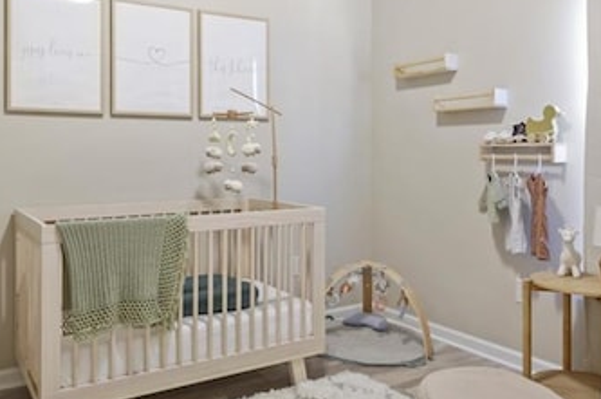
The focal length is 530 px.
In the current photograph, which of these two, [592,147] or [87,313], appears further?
[592,147]

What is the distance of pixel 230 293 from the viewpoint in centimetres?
230

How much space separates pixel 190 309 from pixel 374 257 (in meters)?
1.71

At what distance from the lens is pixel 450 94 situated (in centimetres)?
309

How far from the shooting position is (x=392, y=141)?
3427mm

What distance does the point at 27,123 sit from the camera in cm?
230

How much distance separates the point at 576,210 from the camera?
8.52 feet

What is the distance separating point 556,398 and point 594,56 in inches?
56.7

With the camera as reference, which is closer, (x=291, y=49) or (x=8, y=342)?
(x=8, y=342)

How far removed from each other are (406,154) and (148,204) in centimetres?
161

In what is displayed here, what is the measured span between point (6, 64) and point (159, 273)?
1.20 meters

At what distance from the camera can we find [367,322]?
325cm

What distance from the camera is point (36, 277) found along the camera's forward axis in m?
1.81

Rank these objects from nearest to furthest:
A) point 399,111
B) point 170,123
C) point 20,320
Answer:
point 20,320, point 170,123, point 399,111

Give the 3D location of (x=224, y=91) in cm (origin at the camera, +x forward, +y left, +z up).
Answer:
(289, 43, 60)

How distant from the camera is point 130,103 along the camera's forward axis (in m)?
2.56

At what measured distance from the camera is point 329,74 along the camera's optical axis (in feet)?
11.0

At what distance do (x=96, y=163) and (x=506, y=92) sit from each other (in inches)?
82.0

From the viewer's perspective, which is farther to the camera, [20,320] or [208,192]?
[208,192]

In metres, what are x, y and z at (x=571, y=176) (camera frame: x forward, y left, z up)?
(2.61, -1.23, 0.12)

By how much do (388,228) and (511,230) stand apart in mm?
899

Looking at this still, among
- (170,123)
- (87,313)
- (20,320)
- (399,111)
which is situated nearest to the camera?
(87,313)

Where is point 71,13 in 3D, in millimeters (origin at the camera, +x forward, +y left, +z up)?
(2359, 1085, 879)
